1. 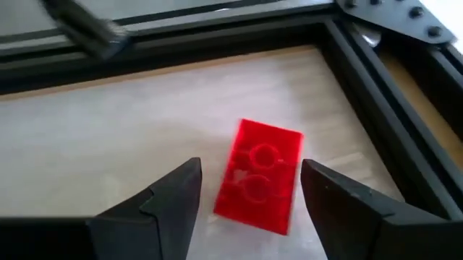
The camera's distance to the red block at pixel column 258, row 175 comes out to 11cm.
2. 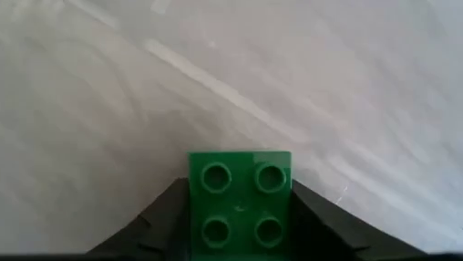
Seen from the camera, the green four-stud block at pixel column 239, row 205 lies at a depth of 9cm.
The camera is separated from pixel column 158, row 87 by 11cm.
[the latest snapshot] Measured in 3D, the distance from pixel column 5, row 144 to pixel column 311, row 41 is 12cm.
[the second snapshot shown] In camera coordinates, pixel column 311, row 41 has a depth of 12cm.
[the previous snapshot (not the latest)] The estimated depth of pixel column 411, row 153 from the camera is 12cm.
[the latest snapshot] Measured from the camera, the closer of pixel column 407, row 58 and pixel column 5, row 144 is pixel column 5, row 144.
